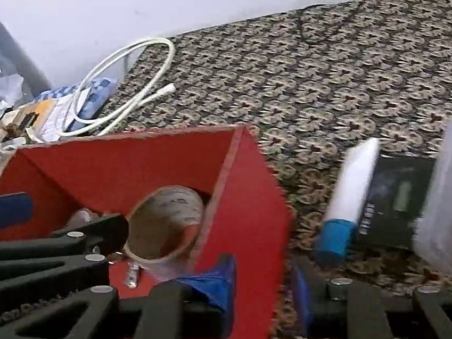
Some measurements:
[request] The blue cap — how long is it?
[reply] 4.0 centimeters
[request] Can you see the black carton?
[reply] Yes
